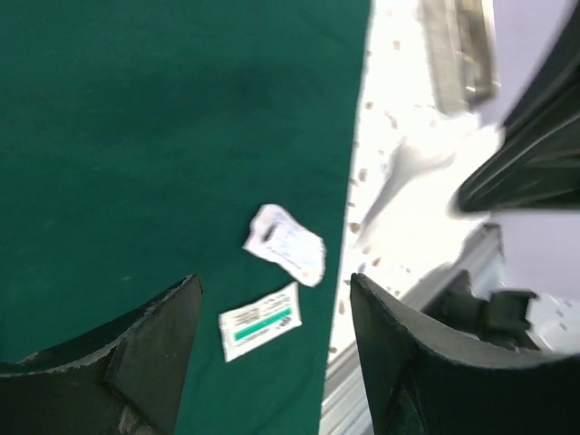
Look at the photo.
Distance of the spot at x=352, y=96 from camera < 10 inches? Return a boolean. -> False
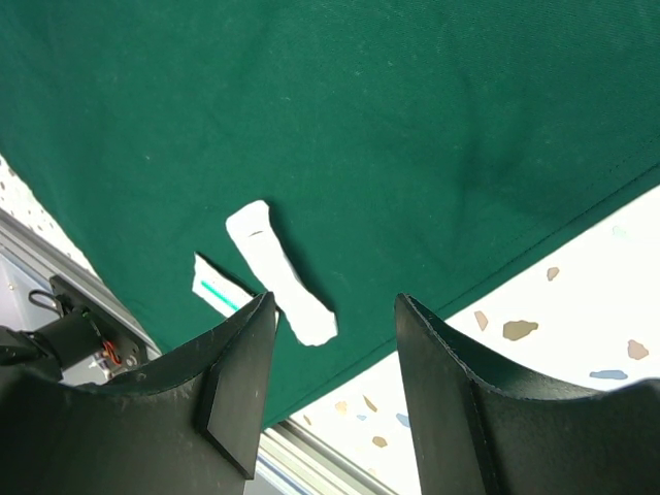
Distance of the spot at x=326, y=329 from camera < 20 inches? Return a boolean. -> True
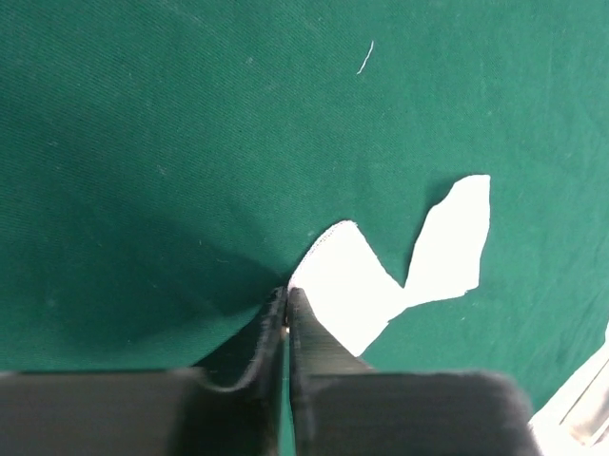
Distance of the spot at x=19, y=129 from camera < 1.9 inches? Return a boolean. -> False
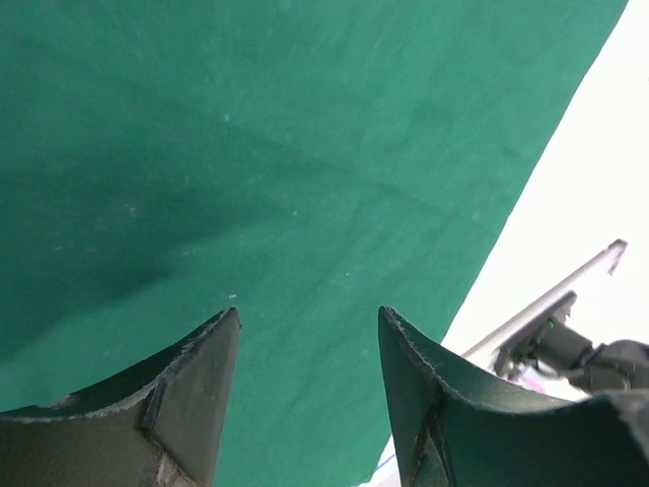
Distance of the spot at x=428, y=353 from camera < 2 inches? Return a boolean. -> False
